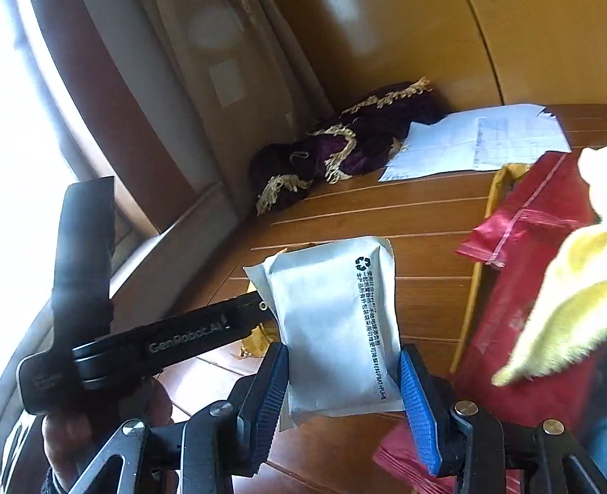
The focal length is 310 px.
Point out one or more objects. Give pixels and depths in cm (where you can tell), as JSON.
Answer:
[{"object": "yellow-rimmed basket", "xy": [479, 276], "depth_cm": 16.8}, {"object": "red bag", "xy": [531, 236], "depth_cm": 14.3}, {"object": "white packet", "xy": [332, 321], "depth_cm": 11.3}, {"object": "yellow towel", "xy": [596, 266], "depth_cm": 8.7}, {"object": "gold foil packet", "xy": [253, 341]}]

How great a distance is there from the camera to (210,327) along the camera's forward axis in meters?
0.124

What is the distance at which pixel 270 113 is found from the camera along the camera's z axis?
58.3cm

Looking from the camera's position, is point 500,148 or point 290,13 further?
point 290,13

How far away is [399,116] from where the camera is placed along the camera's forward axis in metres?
0.547

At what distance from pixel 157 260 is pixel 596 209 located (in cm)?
53.4

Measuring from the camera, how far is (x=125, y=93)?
1.373 feet

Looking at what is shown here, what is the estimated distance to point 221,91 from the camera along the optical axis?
0.500 m

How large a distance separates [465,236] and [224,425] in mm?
278

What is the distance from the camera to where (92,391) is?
0.097 metres

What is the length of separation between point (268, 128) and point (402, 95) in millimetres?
273

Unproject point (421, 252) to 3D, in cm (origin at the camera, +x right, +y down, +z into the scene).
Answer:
(11.7, 0.4, 28.7)

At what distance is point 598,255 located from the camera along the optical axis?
90mm

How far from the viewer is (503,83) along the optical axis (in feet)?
1.509

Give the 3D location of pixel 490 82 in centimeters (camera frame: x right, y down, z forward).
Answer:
(37.5, -35.6, 48.5)

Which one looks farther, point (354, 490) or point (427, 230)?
point (427, 230)

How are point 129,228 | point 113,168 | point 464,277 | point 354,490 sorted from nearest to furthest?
point 354,490, point 464,277, point 113,168, point 129,228

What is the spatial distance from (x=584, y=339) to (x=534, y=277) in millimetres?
47
